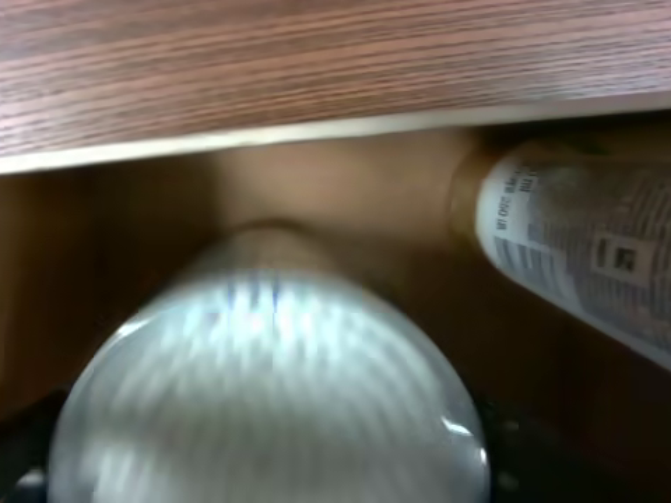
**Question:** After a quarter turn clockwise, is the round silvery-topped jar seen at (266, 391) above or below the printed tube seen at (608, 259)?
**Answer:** above

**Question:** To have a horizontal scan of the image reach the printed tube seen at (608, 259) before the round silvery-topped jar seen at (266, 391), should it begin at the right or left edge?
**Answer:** right

